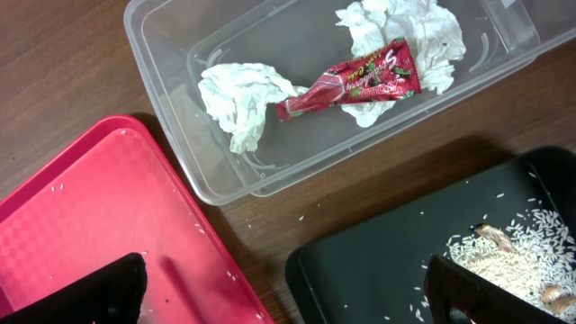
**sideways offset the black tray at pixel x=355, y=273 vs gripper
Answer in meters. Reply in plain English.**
Around 0.070 metres right.

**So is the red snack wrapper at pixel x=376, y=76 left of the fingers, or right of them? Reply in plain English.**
Hmm, right.

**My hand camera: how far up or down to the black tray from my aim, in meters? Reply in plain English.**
It's 0.158 metres down.

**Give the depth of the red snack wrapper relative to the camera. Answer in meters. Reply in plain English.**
It's 0.270 metres away.

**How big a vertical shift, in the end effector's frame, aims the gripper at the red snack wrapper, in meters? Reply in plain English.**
Looks like 0.030 metres up.

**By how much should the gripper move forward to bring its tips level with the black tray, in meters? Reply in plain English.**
0.153 metres ahead.

